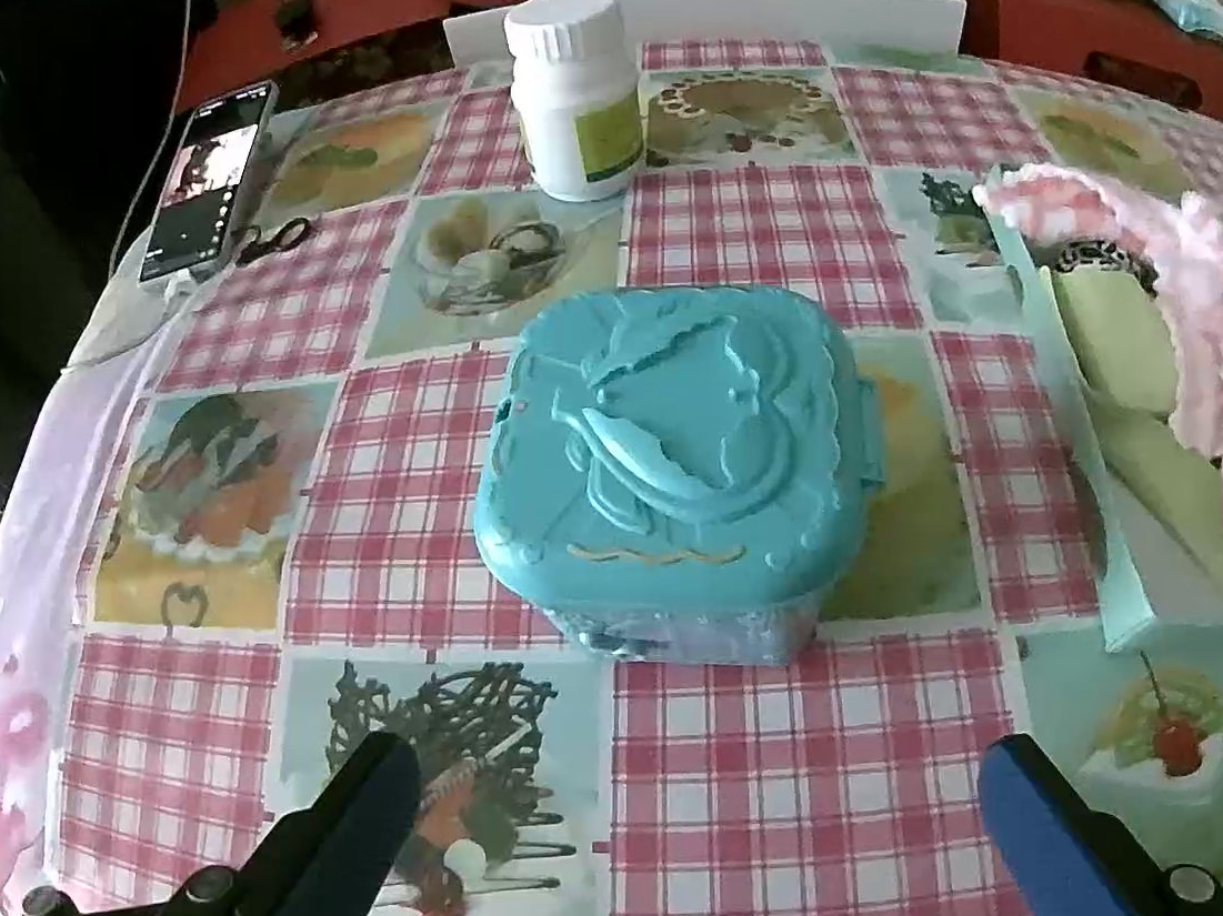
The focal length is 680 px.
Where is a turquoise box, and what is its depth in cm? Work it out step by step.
Location: (682, 469)
Edge pixels: (482, 475), (881, 475)
Size in the image = 881 − 482 = 399 px
Real size ≈ 8.3 cm
Distance from the camera = focal length × real size ÷ size in the image = 680 × 8.3 ÷ 399 = 14.1 cm
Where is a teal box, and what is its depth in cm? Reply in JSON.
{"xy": [1144, 604], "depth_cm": 16.7}
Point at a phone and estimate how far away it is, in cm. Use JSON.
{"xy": [200, 198], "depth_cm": 30.5}
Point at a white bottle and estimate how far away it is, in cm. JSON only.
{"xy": [577, 72], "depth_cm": 23.4}
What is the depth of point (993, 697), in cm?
19.1
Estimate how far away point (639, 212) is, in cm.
29.6
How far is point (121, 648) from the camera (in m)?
0.21
